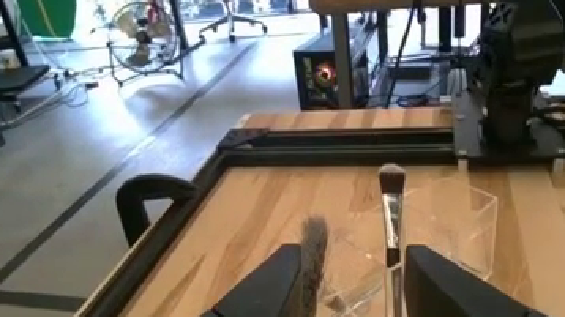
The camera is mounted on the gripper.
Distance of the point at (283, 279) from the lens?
3.4 in
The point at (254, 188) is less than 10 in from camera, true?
no
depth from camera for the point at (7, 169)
118.3 in
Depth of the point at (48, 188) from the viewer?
106.6 in
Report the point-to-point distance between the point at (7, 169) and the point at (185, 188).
110.6 in
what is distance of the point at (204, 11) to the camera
188.3 in
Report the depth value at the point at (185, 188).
23.9 in
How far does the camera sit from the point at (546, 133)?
23.5 in
